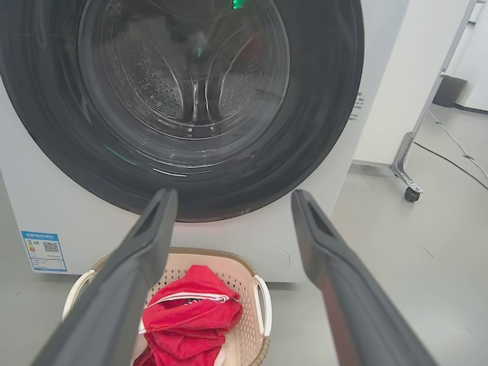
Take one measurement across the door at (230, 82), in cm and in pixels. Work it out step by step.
Actual span ≈ 47.2 cm
Opposite edges: (3, 82), (359, 82)
Apparent span = 359 - 3 = 356 px
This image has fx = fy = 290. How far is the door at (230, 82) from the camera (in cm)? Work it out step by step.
Depth = focal length · actual span / apparent span = 290 · 47.2 / 356 = 38.4 cm
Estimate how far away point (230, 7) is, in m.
0.390
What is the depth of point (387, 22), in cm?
39.0
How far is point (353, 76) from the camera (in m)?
0.382
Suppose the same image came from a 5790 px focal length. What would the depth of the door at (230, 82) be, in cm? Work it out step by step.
Depth = focal length · actual span / apparent span = 5790 · 47.2 / 356 = 767.7 cm
